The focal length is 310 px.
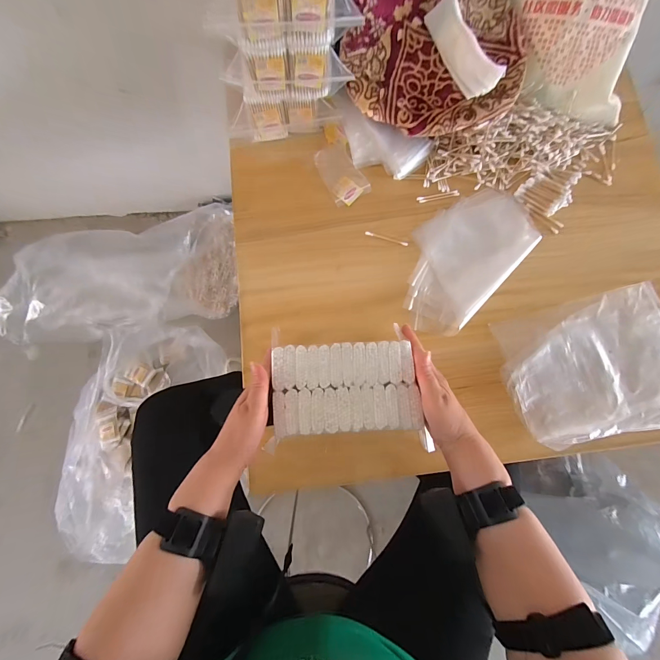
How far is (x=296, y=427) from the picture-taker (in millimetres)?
391

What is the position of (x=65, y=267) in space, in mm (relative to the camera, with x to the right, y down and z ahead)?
(-630, -149, 747)

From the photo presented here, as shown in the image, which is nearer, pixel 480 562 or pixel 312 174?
pixel 480 562

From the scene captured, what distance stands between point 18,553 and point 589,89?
1.671 metres

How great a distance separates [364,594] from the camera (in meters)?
0.487

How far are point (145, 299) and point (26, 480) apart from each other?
0.650m

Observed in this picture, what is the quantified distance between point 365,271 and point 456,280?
151 mm

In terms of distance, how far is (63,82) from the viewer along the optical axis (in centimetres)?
90.6

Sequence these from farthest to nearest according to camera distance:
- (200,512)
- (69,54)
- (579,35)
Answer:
1. (69,54)
2. (579,35)
3. (200,512)

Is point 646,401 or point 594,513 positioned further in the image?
point 594,513

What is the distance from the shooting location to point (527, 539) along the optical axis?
30.7 cm

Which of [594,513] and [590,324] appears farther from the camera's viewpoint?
[594,513]

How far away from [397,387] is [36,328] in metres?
0.920

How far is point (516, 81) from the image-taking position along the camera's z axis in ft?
1.594

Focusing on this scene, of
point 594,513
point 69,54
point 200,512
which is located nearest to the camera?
point 200,512

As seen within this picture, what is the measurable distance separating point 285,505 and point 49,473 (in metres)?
0.709

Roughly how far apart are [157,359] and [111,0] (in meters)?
1.006

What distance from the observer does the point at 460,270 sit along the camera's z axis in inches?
20.34

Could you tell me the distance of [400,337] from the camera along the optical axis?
472mm

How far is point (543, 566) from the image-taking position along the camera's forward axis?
293mm

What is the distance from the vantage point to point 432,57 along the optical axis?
491 mm

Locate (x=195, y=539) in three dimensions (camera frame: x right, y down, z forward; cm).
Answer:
(-12.9, 20.1, 30.1)

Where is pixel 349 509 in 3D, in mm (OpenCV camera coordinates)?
(57, 516, 902)
